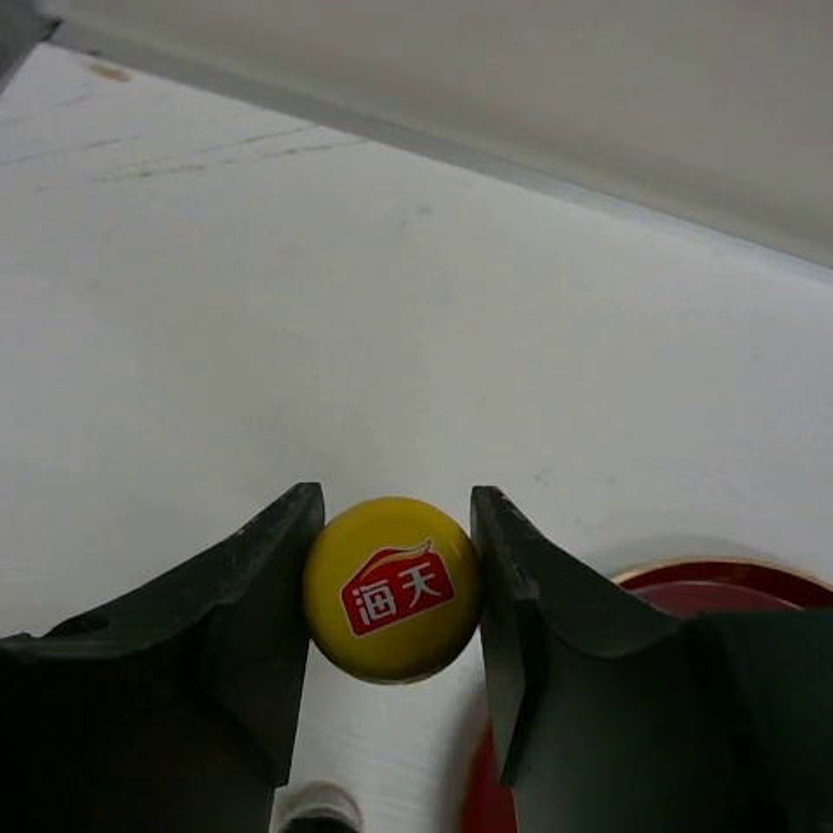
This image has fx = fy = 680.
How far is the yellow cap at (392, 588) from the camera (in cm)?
11.5
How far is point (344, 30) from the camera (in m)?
0.439
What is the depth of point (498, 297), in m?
0.448
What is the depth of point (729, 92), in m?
0.401
